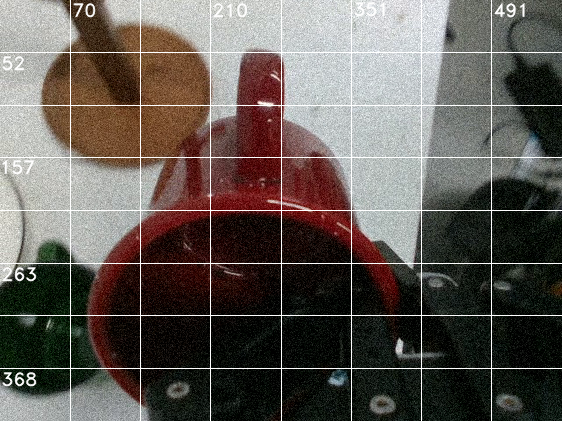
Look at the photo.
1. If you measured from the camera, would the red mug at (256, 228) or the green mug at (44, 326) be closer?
The red mug.
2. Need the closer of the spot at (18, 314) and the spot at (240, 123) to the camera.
The spot at (240, 123).
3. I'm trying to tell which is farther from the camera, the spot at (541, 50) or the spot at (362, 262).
The spot at (541, 50).
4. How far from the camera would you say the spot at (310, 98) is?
~0.484 m.
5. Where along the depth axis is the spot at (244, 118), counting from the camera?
~0.139 m.
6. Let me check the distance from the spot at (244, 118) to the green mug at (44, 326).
~0.335 m.
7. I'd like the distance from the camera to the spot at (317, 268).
~0.228 m.
